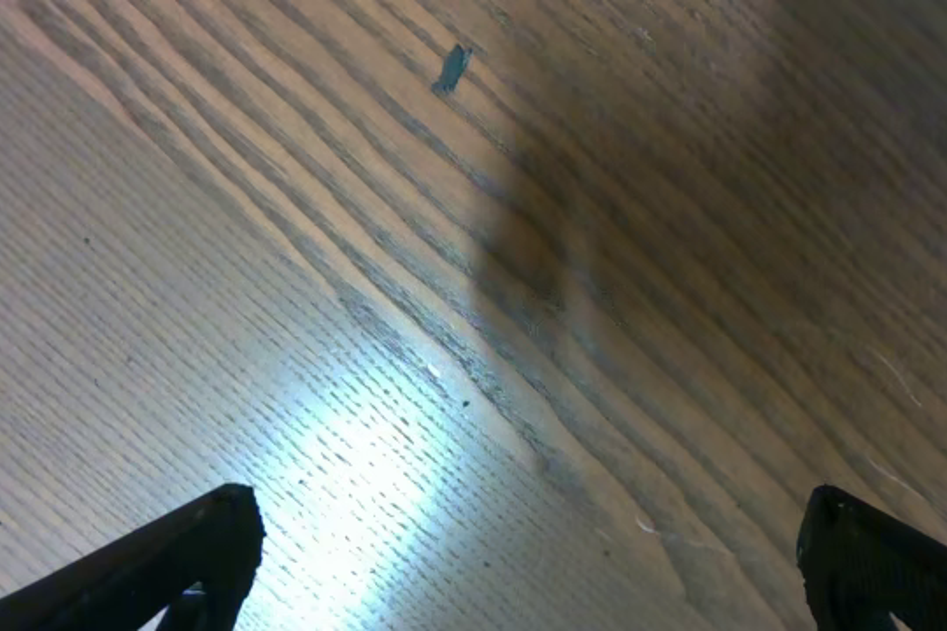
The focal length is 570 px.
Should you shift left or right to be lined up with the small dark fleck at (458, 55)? Left.
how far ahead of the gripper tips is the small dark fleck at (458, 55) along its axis 109 mm.
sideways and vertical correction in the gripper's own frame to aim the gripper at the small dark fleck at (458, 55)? Left by 17 mm, then up by 68 mm.
